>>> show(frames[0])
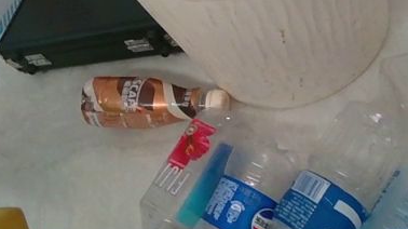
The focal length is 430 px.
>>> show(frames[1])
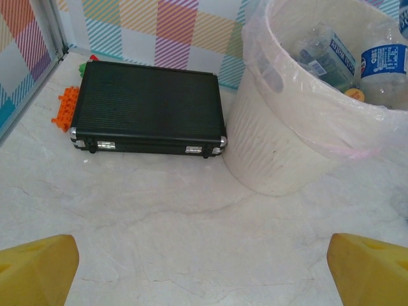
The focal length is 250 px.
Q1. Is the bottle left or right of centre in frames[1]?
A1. Right

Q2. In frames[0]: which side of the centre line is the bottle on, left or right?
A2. Left

